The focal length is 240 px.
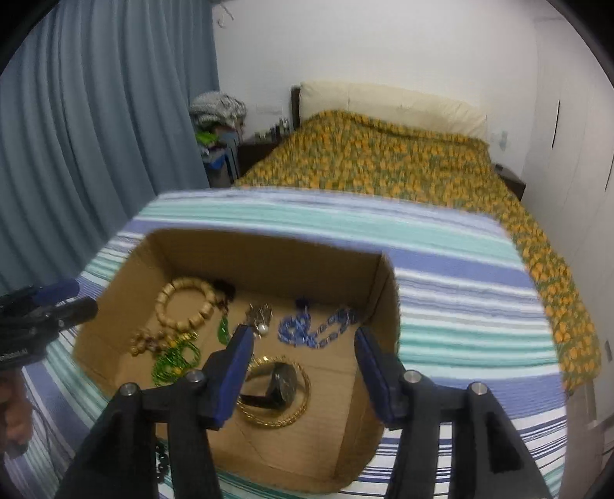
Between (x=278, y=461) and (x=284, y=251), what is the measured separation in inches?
7.93

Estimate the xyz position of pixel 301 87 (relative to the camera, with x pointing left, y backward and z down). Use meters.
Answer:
(0.040, -1.733, -1.422)

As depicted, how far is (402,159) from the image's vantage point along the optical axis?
1.468 meters

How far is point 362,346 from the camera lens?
0.323ft

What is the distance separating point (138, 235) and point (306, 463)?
1.691 feet

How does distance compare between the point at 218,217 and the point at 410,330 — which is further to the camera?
the point at 218,217

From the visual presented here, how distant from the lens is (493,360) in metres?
0.193

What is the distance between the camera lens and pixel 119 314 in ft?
0.709

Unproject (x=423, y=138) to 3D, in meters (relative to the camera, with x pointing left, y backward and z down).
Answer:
(-0.915, -1.573, -0.891)

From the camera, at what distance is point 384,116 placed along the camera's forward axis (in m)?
1.648

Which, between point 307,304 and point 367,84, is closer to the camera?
point 307,304

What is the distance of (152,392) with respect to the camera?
0.062 m

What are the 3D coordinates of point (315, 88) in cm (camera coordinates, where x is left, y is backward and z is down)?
(-8.2, -168.9, -137.2)

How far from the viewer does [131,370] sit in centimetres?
20.1

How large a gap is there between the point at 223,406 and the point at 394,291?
0.147m

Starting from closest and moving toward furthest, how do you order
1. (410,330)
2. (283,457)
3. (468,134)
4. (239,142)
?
(283,457), (410,330), (468,134), (239,142)

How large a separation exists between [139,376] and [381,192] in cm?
115.9

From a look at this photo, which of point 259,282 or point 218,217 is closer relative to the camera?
point 259,282

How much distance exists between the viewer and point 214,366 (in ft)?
0.254

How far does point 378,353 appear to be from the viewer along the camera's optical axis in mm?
89

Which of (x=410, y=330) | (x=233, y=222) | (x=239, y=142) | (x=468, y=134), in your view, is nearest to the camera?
(x=410, y=330)

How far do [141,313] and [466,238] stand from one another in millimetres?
527

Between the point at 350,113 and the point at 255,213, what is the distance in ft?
5.444
